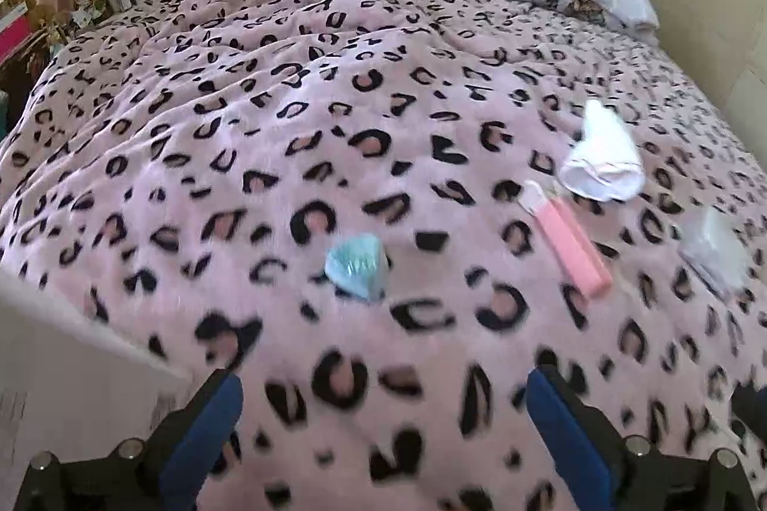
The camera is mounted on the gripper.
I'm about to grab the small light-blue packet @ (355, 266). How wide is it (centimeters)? 4.2 centimeters
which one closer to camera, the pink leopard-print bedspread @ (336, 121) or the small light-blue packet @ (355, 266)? the small light-blue packet
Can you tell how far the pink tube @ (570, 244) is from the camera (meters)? 0.239 meters
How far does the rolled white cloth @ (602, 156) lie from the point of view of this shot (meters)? 0.268 meters
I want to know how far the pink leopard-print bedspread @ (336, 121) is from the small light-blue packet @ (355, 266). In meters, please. 0.162 meters
